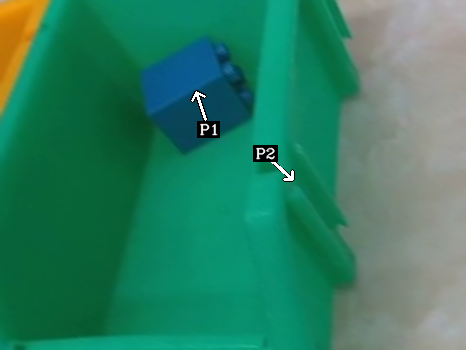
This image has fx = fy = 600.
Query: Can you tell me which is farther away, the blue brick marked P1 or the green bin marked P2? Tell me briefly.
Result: the blue brick
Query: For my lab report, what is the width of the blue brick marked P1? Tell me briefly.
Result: 0.045 m or so.
